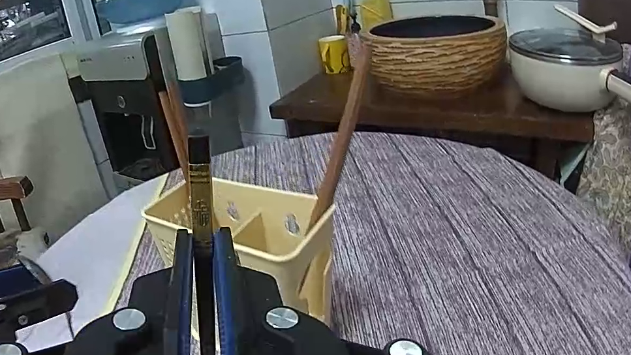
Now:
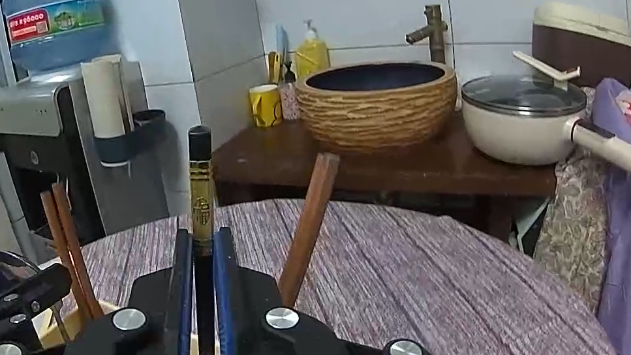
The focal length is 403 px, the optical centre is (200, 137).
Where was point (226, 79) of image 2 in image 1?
[298, 29]
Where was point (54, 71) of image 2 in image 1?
[138, 23]
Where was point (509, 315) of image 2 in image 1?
[537, 229]
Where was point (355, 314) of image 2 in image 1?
[406, 220]
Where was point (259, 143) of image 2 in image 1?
[328, 87]
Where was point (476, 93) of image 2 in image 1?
[524, 43]
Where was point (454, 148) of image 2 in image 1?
[504, 93]
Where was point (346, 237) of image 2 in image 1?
[401, 161]
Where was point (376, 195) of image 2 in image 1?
[435, 132]
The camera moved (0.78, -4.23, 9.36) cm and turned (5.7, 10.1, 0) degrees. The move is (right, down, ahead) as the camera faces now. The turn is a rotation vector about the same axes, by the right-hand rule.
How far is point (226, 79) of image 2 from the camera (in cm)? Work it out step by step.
Same point in image 1: (298, 29)
Lens distortion: small
Corrected for the turn = (298, 29) rotated by (-5.7, -10.1, 0) degrees = (224, 73)
Shift in y = 73 - 79 = -6 px, too small to triangulate
Estimated depth ≈ 106.6 cm
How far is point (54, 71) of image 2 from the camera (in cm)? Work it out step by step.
Same point in image 1: (138, 23)
Lens distortion: too large to triangulate
Estimated depth ≈ 92.1 cm
